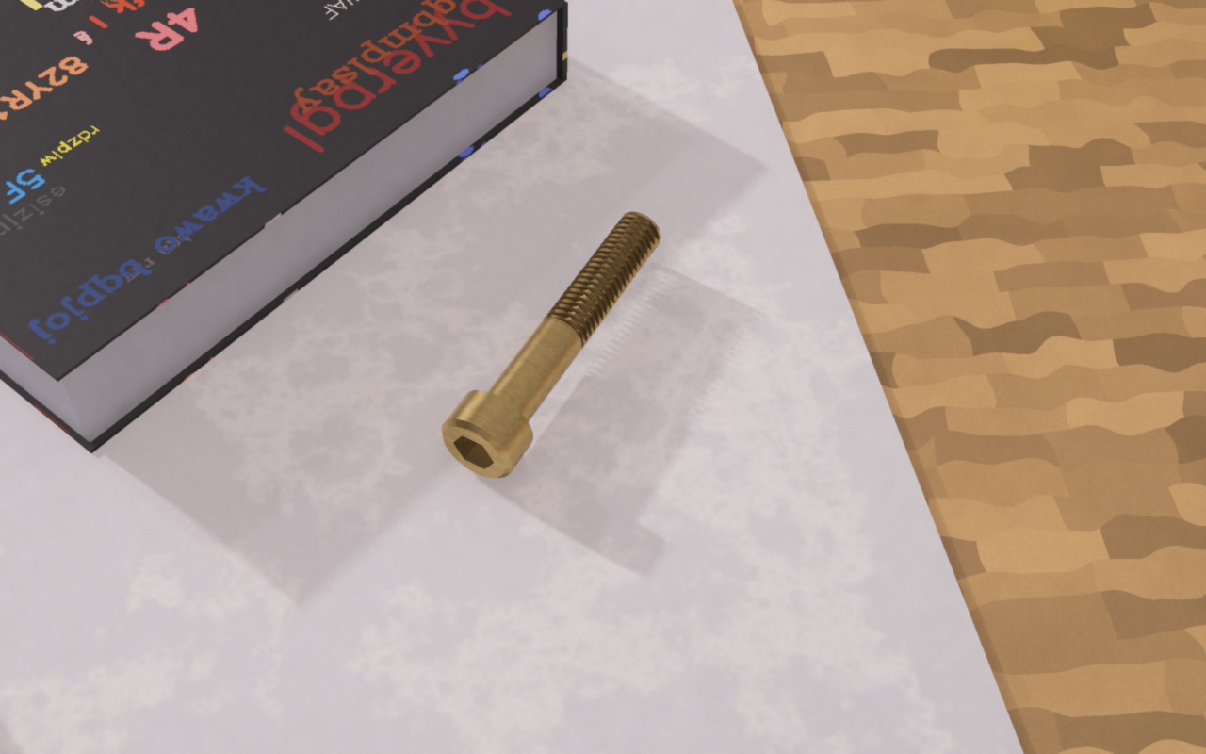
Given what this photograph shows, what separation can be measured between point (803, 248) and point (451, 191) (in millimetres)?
95

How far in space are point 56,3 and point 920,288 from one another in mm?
241

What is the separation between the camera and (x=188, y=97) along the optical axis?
347 mm

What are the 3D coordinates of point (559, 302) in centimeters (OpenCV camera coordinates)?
(-1.1, -1.8, 33.0)

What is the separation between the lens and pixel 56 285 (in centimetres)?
30.8

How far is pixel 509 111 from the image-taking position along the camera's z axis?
38.5 centimetres

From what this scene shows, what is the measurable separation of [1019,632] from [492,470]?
120 mm

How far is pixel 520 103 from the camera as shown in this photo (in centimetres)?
38.8

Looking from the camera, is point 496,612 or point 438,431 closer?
point 496,612

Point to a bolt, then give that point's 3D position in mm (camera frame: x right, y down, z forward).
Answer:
(547, 354), at (-13, -5, 317)

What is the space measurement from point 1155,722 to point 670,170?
184mm

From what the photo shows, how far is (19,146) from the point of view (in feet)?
1.10

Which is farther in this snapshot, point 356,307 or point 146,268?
point 356,307

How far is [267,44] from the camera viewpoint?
36.0 centimetres

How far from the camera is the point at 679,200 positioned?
0.37 metres

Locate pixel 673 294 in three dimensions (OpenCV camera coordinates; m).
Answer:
(0.018, -0.021, 0.349)

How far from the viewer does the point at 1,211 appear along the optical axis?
1.053 feet

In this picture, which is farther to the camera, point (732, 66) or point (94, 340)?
point (732, 66)
